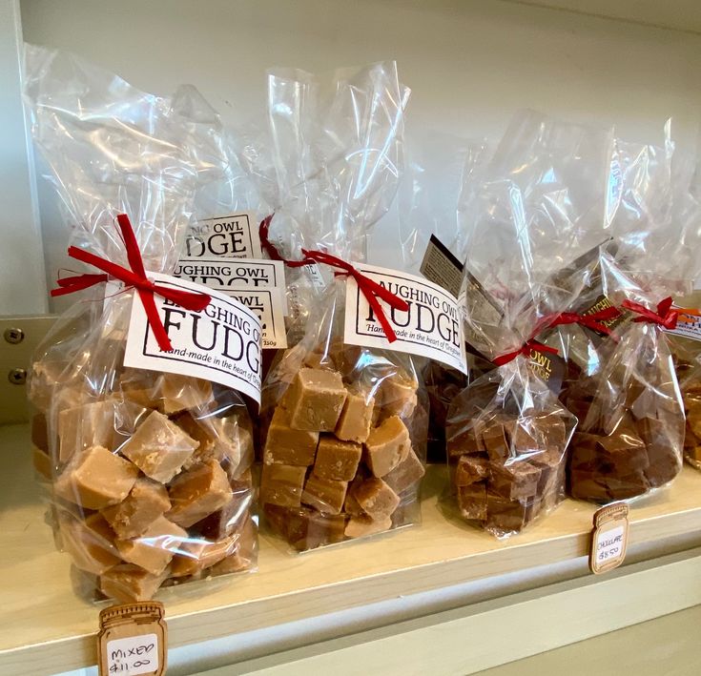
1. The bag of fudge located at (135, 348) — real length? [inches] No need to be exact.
9in
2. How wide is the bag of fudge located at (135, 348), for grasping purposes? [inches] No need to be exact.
4in
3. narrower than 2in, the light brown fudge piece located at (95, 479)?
yes
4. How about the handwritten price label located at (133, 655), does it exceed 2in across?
no
